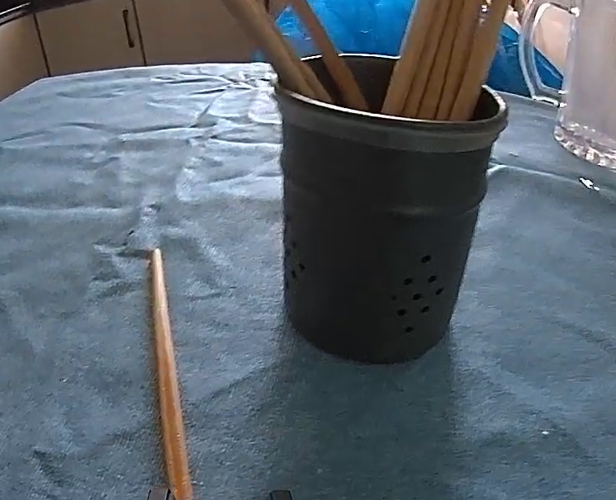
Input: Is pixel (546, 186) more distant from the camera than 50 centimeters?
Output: No
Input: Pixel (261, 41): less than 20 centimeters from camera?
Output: Yes
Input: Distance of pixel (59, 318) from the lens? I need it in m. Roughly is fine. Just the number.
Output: 0.21
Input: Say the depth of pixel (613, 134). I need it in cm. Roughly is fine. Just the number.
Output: 38
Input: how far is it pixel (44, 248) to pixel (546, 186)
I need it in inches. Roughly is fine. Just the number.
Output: 13
